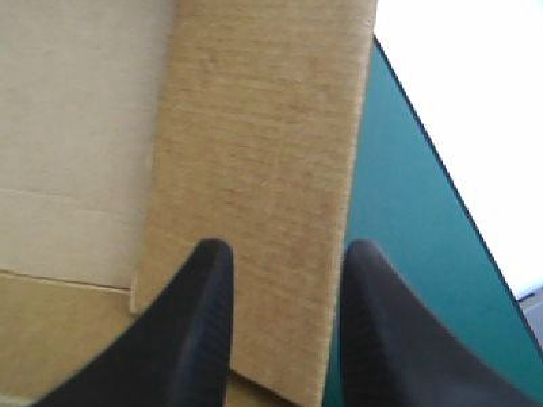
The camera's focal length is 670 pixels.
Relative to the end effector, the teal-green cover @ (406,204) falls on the right.
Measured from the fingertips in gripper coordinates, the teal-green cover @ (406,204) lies 2.4 inches right, 3.3 inches down and 7.3 inches forward.
